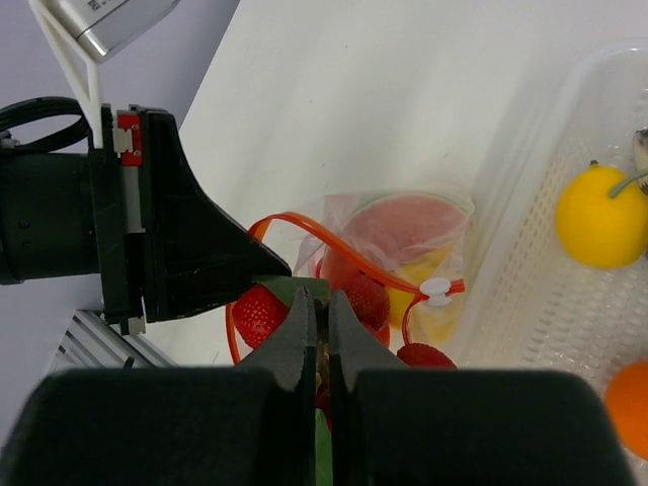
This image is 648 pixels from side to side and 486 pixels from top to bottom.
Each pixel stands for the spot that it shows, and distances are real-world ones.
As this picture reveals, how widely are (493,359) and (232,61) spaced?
606 mm

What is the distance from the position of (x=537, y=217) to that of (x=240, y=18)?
2.001 feet

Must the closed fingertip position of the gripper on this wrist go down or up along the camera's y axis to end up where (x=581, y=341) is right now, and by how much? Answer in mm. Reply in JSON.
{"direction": "down", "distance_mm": 65}

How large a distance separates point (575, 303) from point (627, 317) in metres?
0.04

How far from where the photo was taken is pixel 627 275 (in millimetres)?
348

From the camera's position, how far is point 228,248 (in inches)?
8.41

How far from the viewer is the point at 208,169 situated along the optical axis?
0.63 metres

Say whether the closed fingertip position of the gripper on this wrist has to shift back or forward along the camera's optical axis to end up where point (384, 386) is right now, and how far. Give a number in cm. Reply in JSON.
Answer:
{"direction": "back", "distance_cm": 11.6}

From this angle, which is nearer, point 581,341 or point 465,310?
point 465,310

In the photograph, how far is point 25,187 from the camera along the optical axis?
0.511 feet

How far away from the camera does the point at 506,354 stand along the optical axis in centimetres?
37.3

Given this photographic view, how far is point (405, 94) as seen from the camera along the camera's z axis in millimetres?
499

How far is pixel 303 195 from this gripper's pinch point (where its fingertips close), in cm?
39.7

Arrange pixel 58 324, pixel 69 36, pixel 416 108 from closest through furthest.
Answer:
pixel 69 36 < pixel 416 108 < pixel 58 324

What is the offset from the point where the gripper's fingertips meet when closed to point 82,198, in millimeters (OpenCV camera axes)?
(-100, -39, 14)

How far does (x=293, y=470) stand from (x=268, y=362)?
0.02 metres

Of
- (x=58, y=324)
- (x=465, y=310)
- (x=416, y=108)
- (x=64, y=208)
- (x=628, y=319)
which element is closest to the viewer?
(x=64, y=208)

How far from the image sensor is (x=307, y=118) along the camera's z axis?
56.3 centimetres

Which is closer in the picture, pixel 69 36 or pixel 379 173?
pixel 69 36

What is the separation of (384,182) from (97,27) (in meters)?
0.37

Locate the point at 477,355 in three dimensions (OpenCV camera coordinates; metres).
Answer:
(0.121, 0.088, 0.321)

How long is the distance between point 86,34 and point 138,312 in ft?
0.36

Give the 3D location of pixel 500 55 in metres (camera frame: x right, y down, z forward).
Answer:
(0.199, -0.222, 0.453)

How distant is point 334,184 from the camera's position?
1.694 feet

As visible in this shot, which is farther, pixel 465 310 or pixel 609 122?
pixel 609 122

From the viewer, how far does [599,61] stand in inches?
11.96

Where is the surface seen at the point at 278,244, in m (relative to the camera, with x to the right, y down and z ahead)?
(-0.064, -0.004, 0.519)
